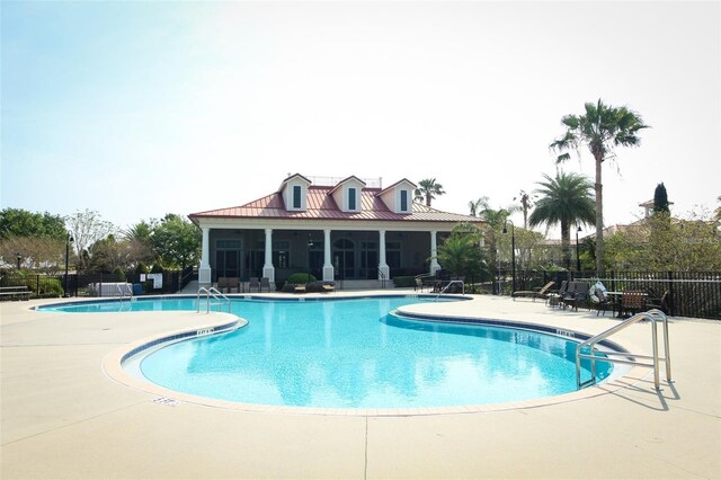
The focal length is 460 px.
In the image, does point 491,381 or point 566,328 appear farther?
point 566,328

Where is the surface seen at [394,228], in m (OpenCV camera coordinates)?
(2.21, -0.76, 29.72)

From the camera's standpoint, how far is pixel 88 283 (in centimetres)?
2420

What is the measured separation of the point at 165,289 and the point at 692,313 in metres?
23.7

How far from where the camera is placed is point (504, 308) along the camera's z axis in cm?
1544

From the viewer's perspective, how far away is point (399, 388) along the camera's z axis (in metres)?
7.09

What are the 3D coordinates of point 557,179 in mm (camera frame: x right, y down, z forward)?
(13849, -4246, 32531)

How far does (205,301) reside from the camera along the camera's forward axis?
71.3 ft

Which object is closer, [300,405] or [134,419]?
[134,419]

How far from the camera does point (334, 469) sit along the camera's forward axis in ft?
10.8

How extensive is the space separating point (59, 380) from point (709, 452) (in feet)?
23.0

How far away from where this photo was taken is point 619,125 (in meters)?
21.9

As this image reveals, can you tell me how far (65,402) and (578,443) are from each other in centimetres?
509

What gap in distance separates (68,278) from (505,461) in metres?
25.0

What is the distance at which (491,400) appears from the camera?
257 inches

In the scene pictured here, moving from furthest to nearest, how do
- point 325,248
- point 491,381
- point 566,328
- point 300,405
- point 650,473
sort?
point 325,248 → point 566,328 → point 491,381 → point 300,405 → point 650,473

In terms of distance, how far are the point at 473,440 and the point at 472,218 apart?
29379 mm

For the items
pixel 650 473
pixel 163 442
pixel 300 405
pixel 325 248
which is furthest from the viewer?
pixel 325 248

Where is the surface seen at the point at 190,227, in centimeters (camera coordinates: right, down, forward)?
(-1563, -119, 4256)

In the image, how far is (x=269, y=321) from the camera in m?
14.8

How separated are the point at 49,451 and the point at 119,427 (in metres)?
0.62

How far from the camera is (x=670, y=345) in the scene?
26.5 feet

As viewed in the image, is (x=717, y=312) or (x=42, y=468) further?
(x=717, y=312)
